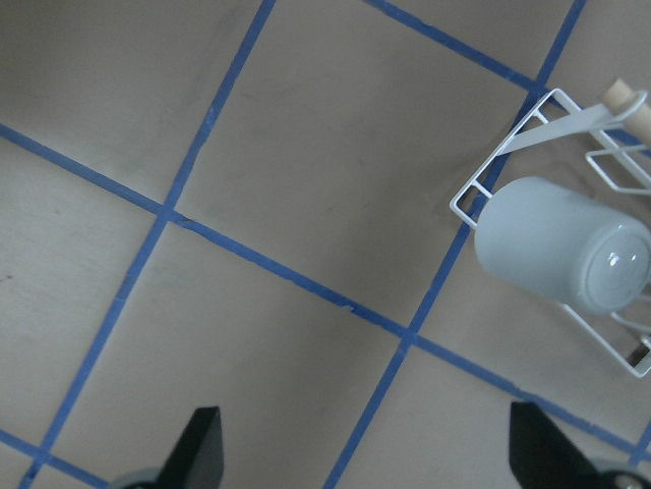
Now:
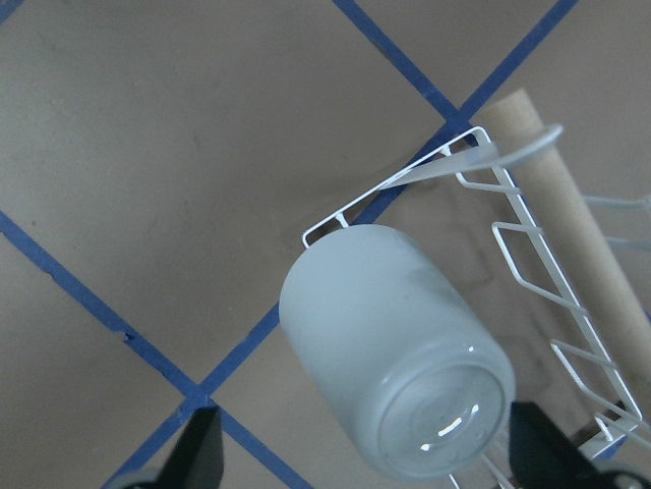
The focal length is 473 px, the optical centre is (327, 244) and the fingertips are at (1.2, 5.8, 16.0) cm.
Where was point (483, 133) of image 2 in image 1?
[560, 93]
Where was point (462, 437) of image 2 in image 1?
[630, 278]
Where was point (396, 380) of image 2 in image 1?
[589, 254]
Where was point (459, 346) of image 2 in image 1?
[614, 227]
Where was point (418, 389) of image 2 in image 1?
[601, 256]
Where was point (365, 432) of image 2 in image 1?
[578, 287]
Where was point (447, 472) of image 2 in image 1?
[623, 304]
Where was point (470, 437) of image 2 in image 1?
[634, 277]
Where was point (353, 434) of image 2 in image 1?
[569, 293]
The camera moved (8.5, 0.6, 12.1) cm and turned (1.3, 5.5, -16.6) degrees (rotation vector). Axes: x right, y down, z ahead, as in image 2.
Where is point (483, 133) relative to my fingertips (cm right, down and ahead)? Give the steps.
In image 1: (560, 93)
Lens distortion: small
With the camera's turn undone = (560, 93) rotated by (-1.3, -5.5, 16.6) degrees = (535, 174)
Parallax in x = 535 − 483 = 52 px
Pixels from centre = 535 − 327 = 208 px
Depth = (focal length × move right − pixels from centre × move ahead) / parallax = (473 × 8.5 − 208 × 12.1) / 52 = (4020.5 − 2516.8) / 52 = 1503.7 / 52 = 28.9 cm
Right of the camera = (x − centre x) × depth / focal length = (483 − 327) × 28.9 / 473 = 9.5 cm
Down from the camera = (y − centre y) × depth / focal length = (133 − 244) × 28.9 / 473 = -6.8 cm
From the fingertips = (right, down, depth) − fingertips = (9.5, -6.8, 28.9) − (1.2, 5.8, 16.0) = (8.3, -12.6, 12.9) cm
Would the fingertips close on that exact spot? no
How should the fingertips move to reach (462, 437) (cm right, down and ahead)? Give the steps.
In image 1: (630, 278)
Lens distortion: small
With the camera's turn undone = (630, 278) rotated by (-1.3, -5.5, 16.6) degrees = (549, 361)
Parallax in x = 549 − 462 = 87 px
Pixels from centre = 549 − 327 = 222 px
Depth = (focal length × move right − pixels from centre × move ahead) / parallax = (473 × 8.5 − 222 × 12.1) / 87 = (4020.5 − 2686.2) / 87 = 1334.3 / 87 = 15.3 cm
Right of the camera = (x − centre x) × depth / focal length = (462 − 327) × 15.3 / 473 = 4.4 cm
Down from the camera = (y − centre y) × depth / focal length = (437 − 244) × 15.3 / 473 = 6.2 cm
From the fingertips = (right, down, depth) − fingertips = (4.4, 6.2, 15.3) − (1.2, 5.8, 16.0) = (3.2, 0.4, -0.7) cm
Would the fingertips close on that exact spot? maybe
